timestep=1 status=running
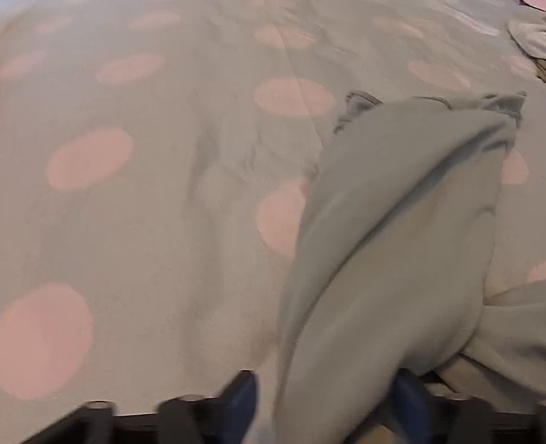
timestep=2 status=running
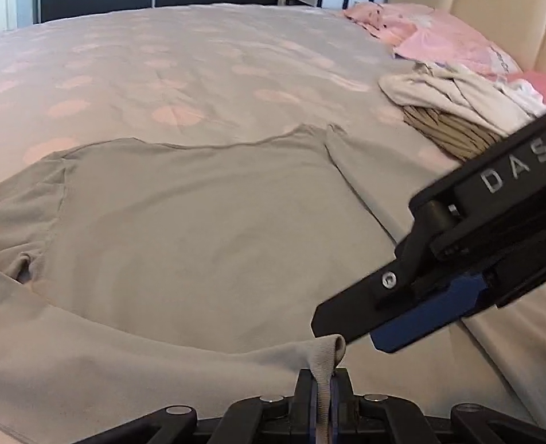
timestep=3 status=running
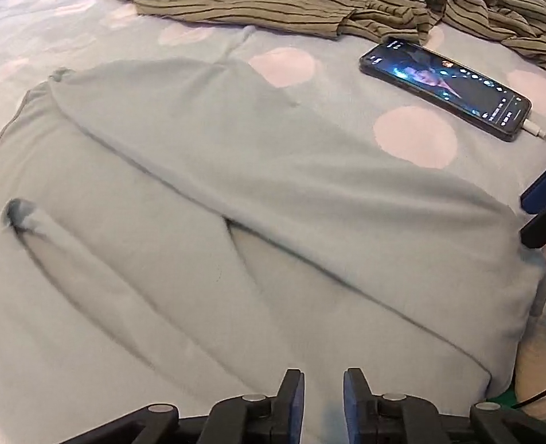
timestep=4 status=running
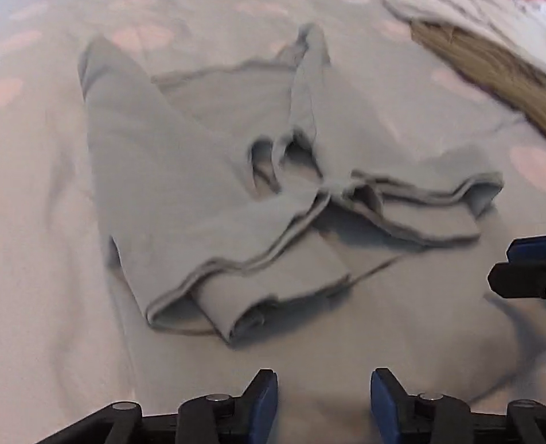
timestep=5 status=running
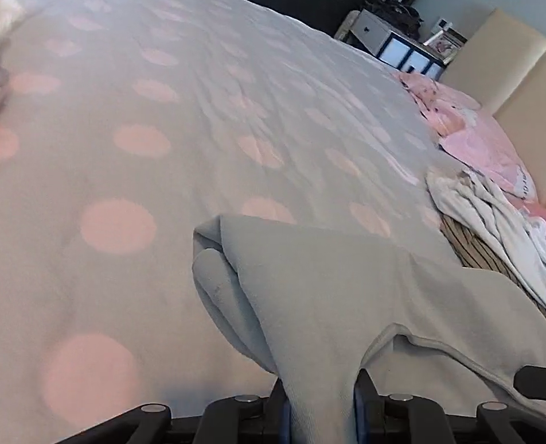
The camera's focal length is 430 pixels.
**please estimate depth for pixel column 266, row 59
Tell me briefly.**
About 95.5 centimetres from the camera.

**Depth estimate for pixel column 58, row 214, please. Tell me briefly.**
Roughly 34.4 centimetres from the viewpoint.

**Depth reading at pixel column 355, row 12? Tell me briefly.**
Approximately 220.3 centimetres.

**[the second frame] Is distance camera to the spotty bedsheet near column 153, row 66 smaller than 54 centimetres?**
No

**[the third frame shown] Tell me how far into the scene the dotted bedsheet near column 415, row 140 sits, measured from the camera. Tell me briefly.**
Close to 32.2 centimetres.

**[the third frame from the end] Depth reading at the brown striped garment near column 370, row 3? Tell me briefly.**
About 45.1 centimetres.

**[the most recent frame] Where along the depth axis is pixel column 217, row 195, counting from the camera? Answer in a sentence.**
I'd estimate 46.9 centimetres.

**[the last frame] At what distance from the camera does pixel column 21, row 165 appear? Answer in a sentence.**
Pixel column 21, row 165 sits about 36.5 centimetres away.

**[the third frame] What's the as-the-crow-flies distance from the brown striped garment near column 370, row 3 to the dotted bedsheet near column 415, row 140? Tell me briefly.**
approx 23.4 centimetres

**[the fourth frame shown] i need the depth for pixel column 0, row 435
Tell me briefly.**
Somewhere near 15.9 centimetres.

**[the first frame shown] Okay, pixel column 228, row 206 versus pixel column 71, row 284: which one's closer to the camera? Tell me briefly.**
Should be pixel column 71, row 284.

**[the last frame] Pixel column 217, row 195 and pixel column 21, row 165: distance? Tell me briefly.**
~21.4 centimetres

